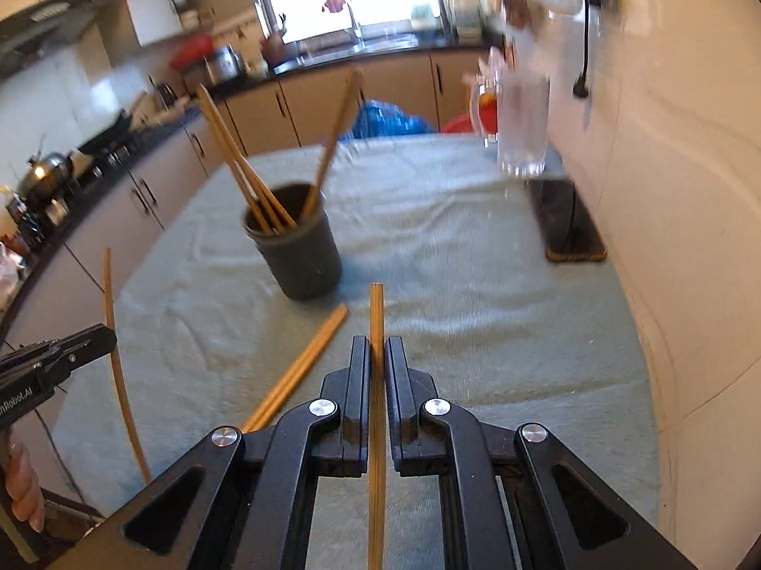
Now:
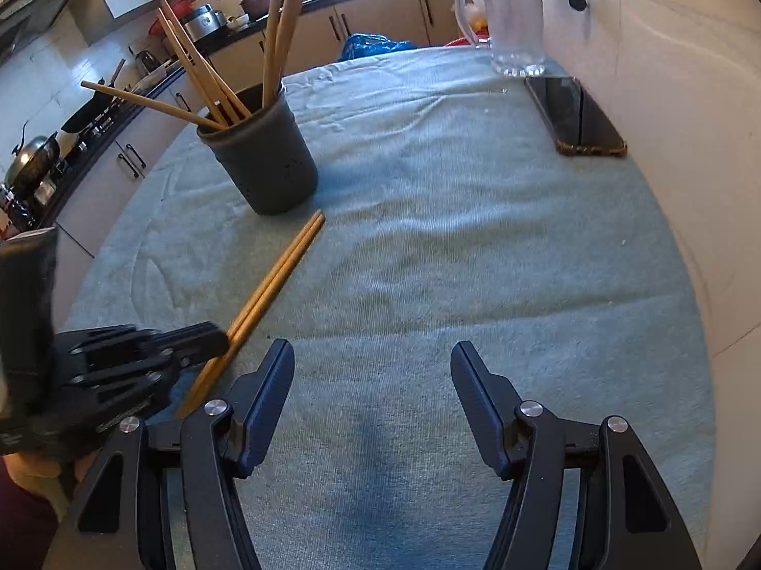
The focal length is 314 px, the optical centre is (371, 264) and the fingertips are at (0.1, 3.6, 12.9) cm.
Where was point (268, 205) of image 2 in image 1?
[299, 293]
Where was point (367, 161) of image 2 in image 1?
[385, 259]
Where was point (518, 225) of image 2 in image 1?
[507, 329]
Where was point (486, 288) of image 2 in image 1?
[476, 381]
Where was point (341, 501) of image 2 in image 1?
[361, 534]
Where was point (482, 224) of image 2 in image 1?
[478, 327]
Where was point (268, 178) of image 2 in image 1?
[302, 273]
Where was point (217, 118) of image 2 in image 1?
[258, 215]
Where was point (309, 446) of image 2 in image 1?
[336, 493]
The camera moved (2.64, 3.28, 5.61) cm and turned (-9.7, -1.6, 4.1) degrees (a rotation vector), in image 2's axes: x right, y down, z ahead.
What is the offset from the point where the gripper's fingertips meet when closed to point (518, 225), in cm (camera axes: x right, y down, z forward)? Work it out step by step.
Match in image 1: (507, 329)
Lens distortion: too large to triangulate
Estimated depth ≈ 20.6 cm
Right of the camera ≈ 10.5 cm
Down from the camera ≈ -2.8 cm
From the fingertips = (right, down, depth) − fingertips = (10.5, -2.8, 20.6) − (0.1, 3.6, 12.9) = (10.4, -6.4, 7.7) cm
Between the fingers? no
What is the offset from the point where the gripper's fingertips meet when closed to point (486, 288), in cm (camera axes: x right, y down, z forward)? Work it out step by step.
Match in image 1: (476, 381)
Lens distortion: too large to triangulate
Estimated depth ≈ 18.7 cm
Right of the camera ≈ 7.2 cm
Down from the camera ≈ 1.6 cm
From the fingertips = (right, down, depth) − fingertips = (7.2, 1.6, 18.7) − (0.1, 3.6, 12.9) = (7.1, -2.0, 5.8) cm
Between the fingers? no
